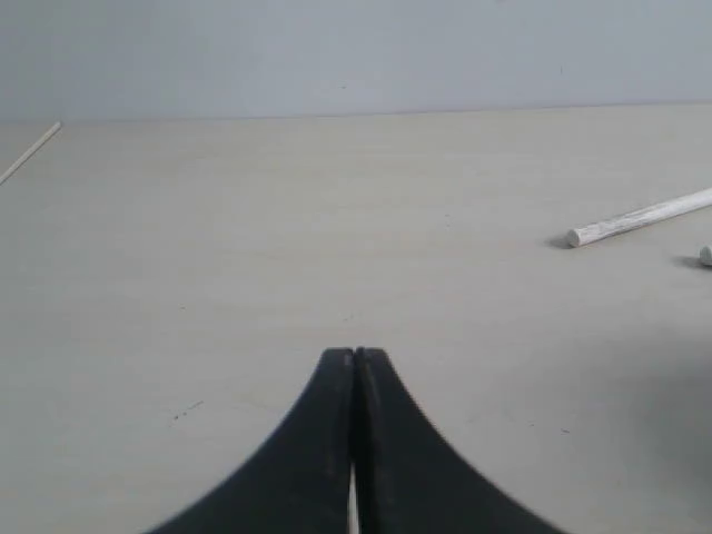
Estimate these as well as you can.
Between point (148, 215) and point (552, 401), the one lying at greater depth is point (148, 215).
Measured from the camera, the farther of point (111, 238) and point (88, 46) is point (88, 46).
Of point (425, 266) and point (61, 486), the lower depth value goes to point (61, 486).
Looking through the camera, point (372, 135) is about 62.1 cm away.
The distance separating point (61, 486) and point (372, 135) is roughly 45.0 cm.
